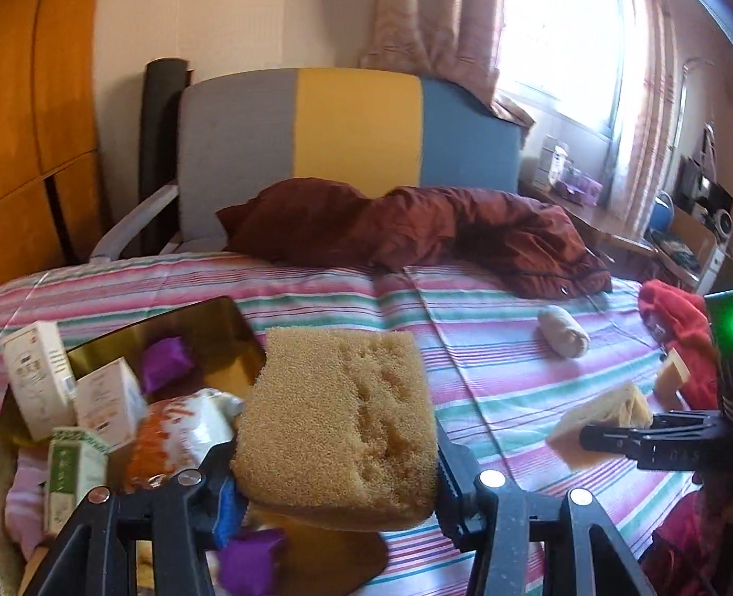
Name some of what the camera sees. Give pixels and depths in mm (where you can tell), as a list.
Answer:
- dark red jacket (431,231): 433 mm
- big sponge (342,425): 87 mm
- bright window (562,42)
- striped sheet (473,362): 323 mm
- box (221,320): 297 mm

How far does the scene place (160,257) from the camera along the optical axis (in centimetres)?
44.1

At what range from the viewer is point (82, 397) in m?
0.171

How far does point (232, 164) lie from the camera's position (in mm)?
844

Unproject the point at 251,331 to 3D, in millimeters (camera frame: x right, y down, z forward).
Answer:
(-95, 27, 253)

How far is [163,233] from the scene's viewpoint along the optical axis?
3.047ft

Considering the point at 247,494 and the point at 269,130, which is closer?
the point at 247,494

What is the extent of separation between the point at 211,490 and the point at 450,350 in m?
0.297

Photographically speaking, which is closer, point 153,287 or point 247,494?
point 247,494

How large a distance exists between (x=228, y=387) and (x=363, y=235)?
0.774 feet

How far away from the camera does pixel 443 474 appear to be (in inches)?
3.03

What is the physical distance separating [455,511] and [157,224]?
3.743ft

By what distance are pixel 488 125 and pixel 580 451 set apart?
3.342 feet

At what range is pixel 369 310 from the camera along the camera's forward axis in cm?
38.2

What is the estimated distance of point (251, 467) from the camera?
0.243 ft

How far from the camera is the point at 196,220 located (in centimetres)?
89.2

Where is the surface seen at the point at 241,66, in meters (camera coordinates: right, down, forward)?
(-0.418, -0.849, 0.881)

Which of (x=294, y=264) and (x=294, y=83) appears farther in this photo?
(x=294, y=83)
